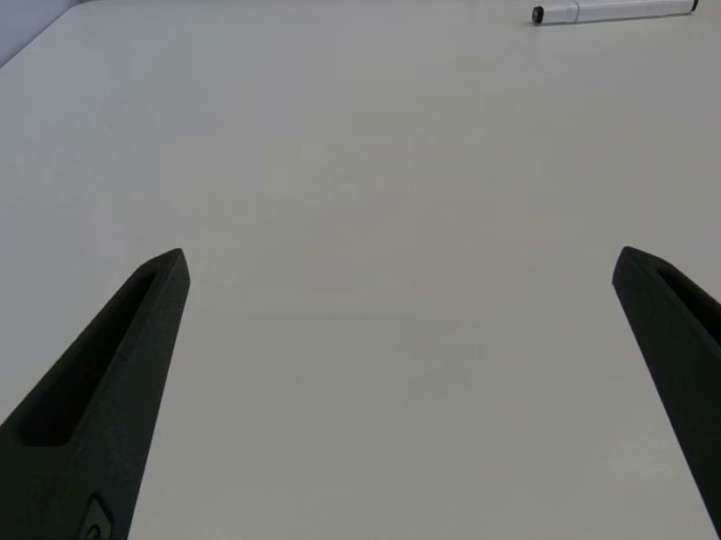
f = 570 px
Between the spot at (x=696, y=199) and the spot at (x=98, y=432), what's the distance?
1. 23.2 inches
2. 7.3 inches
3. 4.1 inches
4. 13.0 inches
4
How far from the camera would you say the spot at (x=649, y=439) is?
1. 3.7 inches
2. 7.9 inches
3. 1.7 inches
2
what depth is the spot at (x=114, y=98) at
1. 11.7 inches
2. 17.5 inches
2
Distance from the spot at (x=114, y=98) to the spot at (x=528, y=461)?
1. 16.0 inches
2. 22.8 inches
1
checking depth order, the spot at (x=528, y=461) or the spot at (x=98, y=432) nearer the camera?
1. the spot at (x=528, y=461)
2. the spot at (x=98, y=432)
2
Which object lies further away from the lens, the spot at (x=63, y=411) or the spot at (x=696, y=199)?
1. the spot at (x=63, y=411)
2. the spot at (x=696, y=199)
2
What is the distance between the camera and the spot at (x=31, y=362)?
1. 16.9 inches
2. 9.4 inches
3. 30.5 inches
2
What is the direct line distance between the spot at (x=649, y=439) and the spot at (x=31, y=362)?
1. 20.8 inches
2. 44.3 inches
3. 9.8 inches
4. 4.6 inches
3
